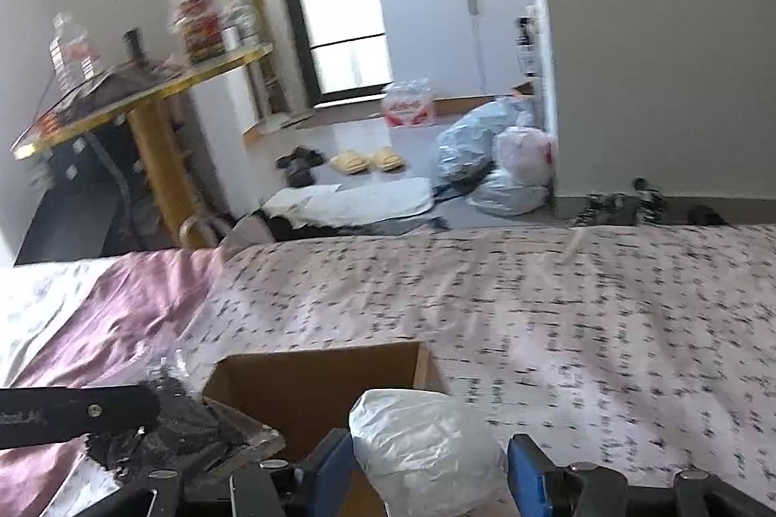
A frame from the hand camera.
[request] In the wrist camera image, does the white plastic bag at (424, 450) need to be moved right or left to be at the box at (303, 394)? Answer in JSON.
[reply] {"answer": "left"}
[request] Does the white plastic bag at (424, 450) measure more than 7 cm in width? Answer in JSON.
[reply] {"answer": false}
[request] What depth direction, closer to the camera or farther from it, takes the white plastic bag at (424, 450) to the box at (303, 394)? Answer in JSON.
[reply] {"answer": "farther"}
